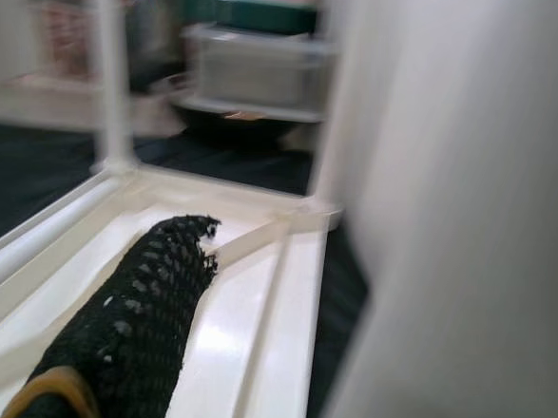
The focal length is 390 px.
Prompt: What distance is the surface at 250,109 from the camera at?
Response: Approximately 780 mm.

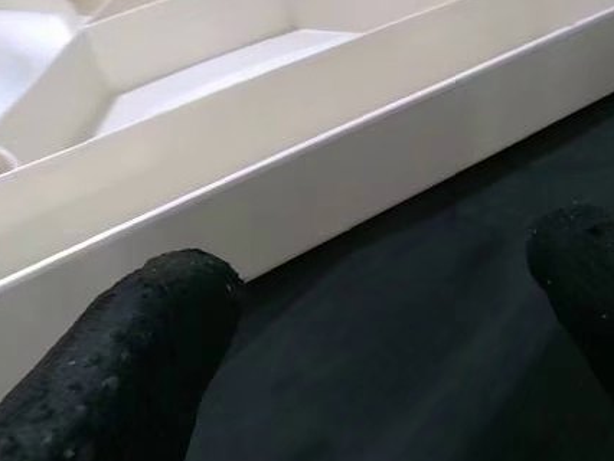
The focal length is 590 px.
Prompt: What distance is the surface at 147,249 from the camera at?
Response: Approximately 144 mm.

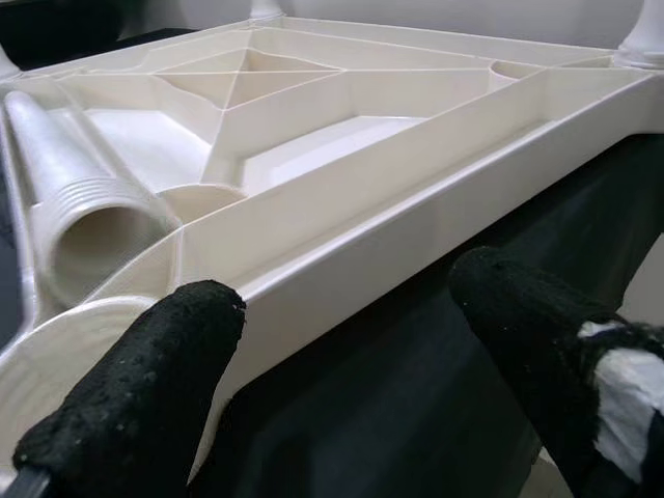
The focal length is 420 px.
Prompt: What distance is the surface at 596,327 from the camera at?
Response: Approximately 62 mm.

